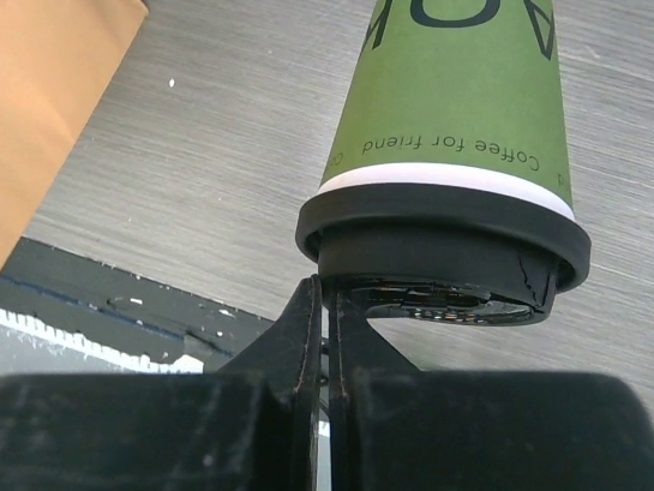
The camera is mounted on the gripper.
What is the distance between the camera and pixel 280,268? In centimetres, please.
41.6 cm
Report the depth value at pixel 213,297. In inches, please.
17.6 in
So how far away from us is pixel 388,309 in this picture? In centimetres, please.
14.1 cm
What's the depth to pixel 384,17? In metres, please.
0.146 m
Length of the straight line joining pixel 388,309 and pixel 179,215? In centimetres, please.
30.9 cm
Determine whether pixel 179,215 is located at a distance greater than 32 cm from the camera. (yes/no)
yes
